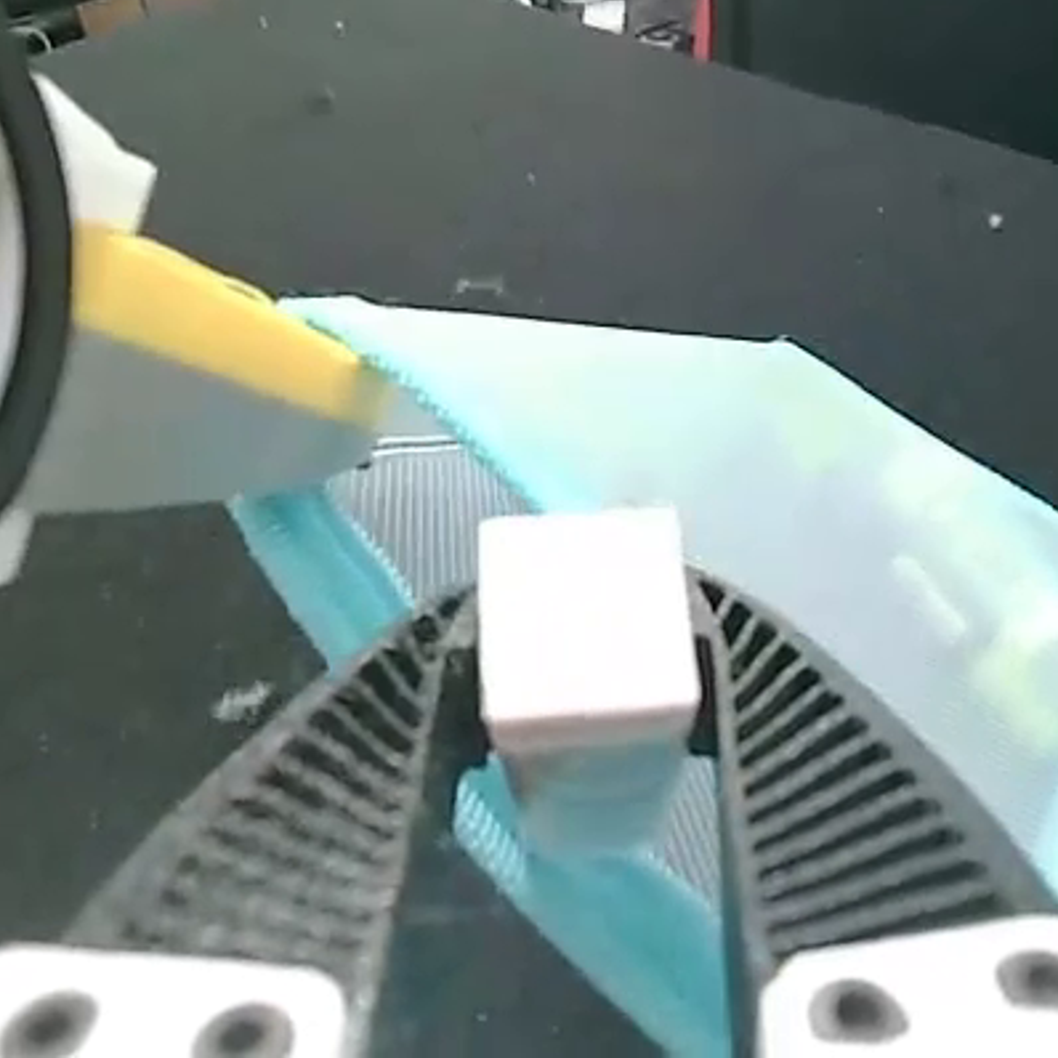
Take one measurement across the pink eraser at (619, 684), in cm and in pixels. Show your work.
Physical span ≈ 2.0 cm
Opposite edges: (483, 693), (698, 679)
Span in pixels = √((698 - 483)² + (693 - 679)²) = 215 px
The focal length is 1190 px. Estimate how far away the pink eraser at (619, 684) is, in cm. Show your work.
Distance = focal length × physical span / span in pixels = 1190 × 2.0 / 215 = 11.1 cm
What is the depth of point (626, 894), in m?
0.149
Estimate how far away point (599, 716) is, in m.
0.112
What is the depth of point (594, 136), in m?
0.482
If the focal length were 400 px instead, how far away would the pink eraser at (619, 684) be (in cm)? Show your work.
Distance = focal length × physical span / span in pixels = 400 × 2.0 / 215 = 3.7 cm
